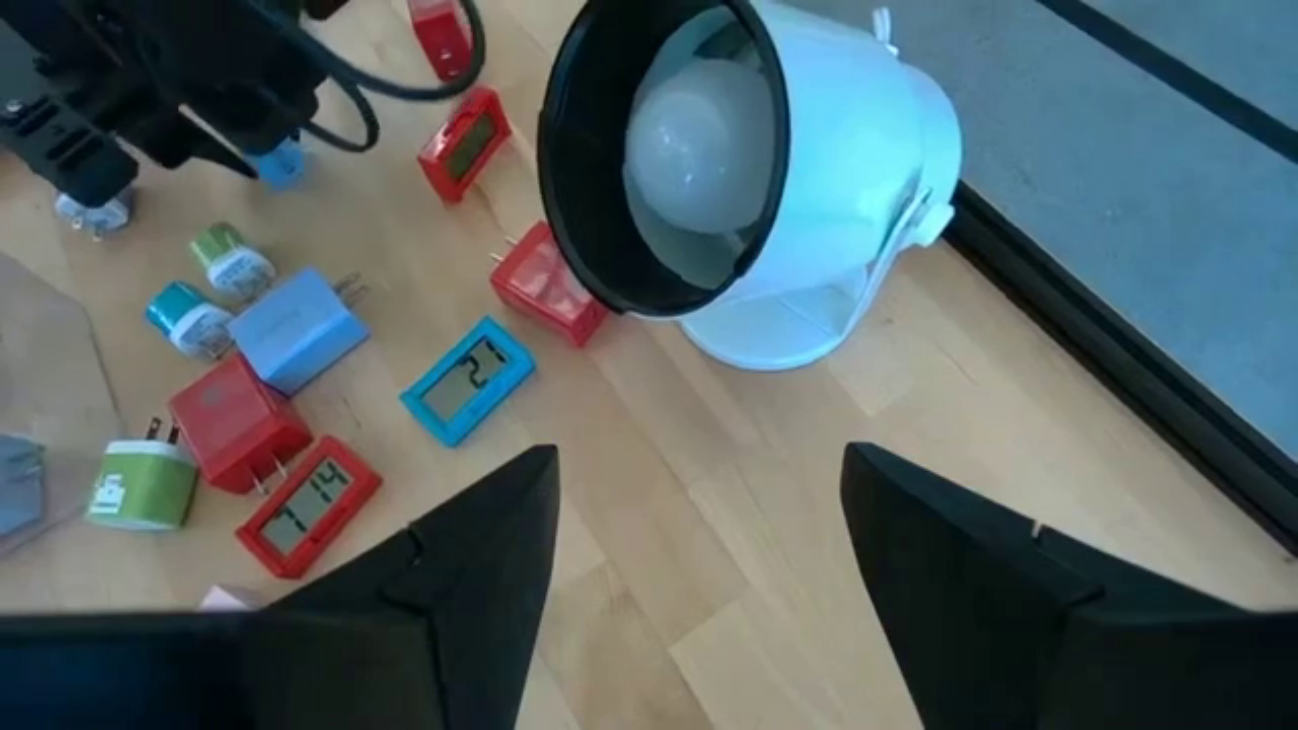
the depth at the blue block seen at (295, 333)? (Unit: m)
Maybe 0.345 metres.
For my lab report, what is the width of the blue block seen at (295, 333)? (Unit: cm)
Probably around 5.5 centimetres.
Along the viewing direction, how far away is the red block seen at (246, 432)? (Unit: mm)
Somewhere near 324 millimetres.
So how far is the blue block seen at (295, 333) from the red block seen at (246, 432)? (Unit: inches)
That's roughly 2.2 inches.
